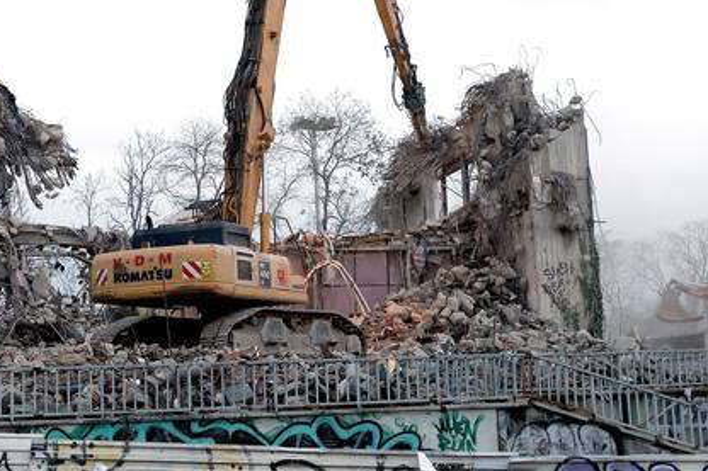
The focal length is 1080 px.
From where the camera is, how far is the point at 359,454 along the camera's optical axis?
949 centimetres

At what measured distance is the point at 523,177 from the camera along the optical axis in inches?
1103

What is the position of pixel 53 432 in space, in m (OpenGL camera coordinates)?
(-4.04, -2.67, -14.33)

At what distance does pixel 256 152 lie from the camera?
19.9m

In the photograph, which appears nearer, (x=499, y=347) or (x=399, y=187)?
(x=499, y=347)

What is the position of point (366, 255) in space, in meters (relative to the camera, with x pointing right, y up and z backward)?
(0.33, -0.57, -30.80)

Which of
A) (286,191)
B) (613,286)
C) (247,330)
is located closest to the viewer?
(247,330)

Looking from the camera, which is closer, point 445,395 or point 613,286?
point 445,395

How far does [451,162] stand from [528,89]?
445 centimetres

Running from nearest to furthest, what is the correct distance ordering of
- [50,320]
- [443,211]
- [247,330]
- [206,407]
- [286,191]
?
[206,407], [247,330], [50,320], [443,211], [286,191]

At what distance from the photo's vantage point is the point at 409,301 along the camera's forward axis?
2763 cm

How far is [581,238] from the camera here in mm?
27768

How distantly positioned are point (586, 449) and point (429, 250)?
47.0ft

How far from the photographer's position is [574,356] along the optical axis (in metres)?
18.2

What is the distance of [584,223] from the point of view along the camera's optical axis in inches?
1089

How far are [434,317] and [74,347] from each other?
31.7 feet

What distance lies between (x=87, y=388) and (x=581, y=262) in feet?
52.5

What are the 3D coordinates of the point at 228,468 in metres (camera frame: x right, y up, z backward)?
(-1.07, -1.98, -9.22)

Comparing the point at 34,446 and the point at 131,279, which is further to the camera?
the point at 131,279

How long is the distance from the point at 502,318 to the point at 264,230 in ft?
29.9

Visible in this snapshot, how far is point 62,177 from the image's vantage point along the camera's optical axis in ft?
100

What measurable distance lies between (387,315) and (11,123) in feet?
38.3

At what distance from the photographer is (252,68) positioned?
2028 cm
